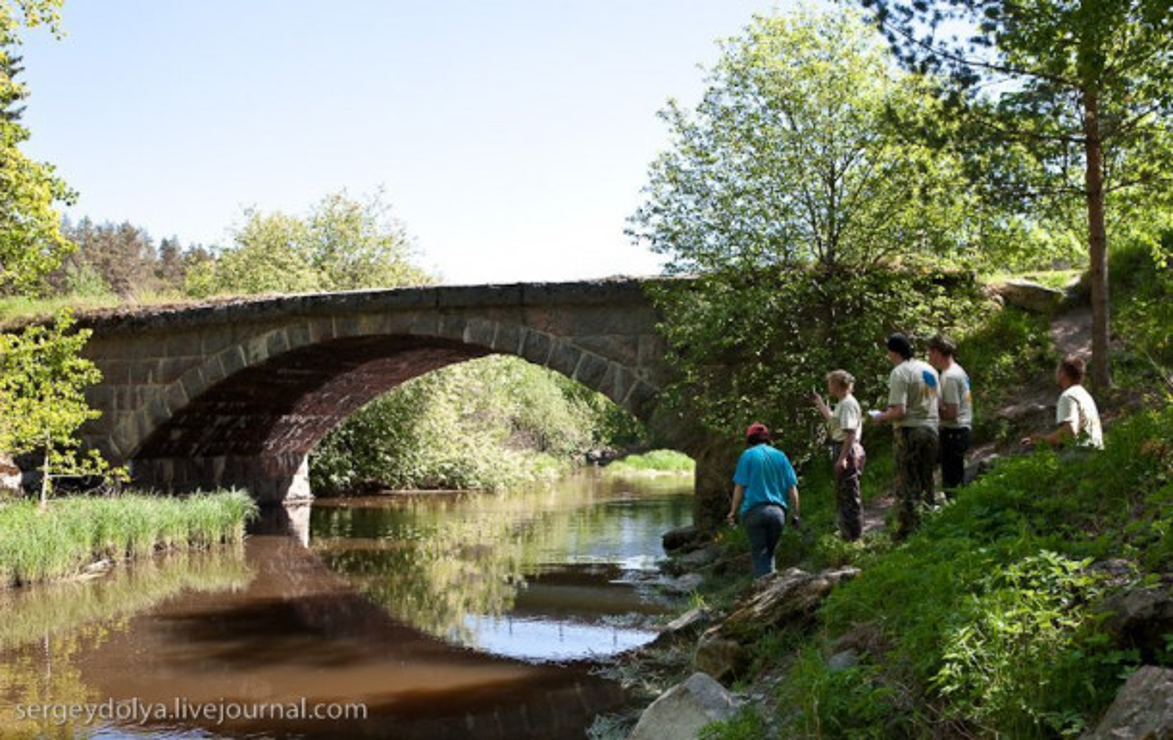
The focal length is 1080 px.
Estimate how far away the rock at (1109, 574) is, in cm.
447.5
